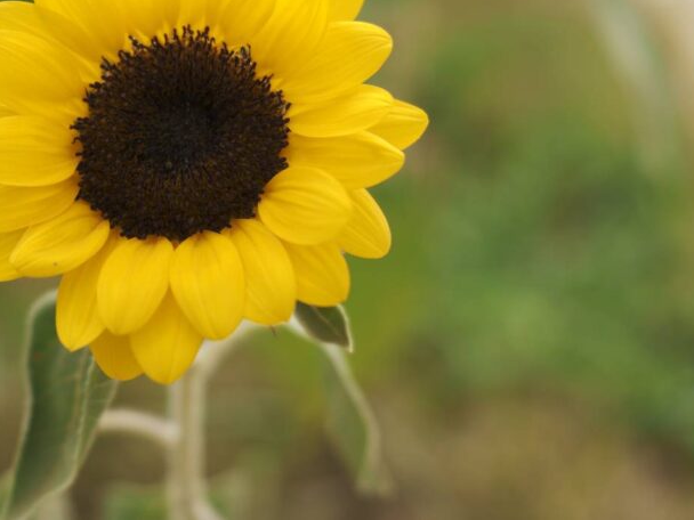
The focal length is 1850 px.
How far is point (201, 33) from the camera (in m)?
0.43
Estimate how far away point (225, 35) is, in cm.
43.1
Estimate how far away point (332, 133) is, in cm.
41.3
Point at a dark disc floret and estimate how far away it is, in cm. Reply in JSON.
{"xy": [179, 137], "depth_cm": 43.6}
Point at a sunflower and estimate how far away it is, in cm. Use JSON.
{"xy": [176, 135], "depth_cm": 43.7}
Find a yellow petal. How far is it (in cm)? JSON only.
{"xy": [18, 151], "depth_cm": 41.7}
